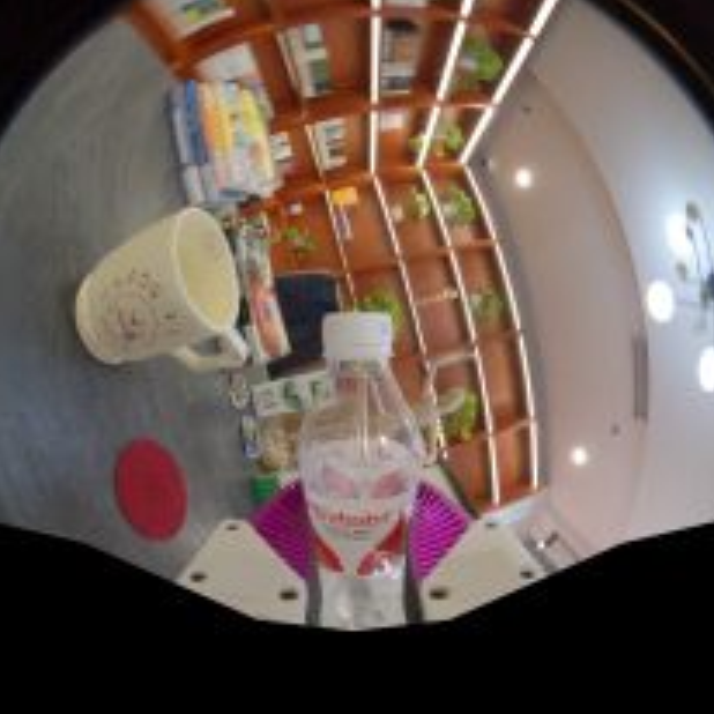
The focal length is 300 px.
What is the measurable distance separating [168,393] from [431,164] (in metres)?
2.666

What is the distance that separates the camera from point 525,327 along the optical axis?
226.5 centimetres

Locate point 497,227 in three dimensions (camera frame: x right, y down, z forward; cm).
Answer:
(120.0, -110.7, 221.9)

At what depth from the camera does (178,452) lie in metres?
0.242

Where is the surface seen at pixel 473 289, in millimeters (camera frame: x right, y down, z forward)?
(987, -573, 2405)

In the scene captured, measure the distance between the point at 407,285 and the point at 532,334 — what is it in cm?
115.6

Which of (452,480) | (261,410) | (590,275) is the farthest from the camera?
(590,275)

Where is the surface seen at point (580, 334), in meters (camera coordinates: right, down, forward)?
(1.560, -0.155, 1.683)

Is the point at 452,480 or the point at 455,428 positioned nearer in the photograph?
the point at 452,480

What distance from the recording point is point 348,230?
7.772ft

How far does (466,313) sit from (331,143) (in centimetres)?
167.4

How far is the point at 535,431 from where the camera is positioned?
2308mm

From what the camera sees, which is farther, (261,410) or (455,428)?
(455,428)

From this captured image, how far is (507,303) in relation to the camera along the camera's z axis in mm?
2327

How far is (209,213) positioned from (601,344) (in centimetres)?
211.7

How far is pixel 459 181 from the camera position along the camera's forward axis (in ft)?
7.674

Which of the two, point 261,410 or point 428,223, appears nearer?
point 261,410

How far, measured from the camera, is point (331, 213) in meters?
2.346

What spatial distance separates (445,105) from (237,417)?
207.9cm

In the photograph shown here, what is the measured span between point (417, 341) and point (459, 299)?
0.496m

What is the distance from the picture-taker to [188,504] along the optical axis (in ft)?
0.751

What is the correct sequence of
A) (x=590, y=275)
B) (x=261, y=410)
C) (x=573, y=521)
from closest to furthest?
1. (x=261, y=410)
2. (x=590, y=275)
3. (x=573, y=521)

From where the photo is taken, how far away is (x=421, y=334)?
2360 millimetres
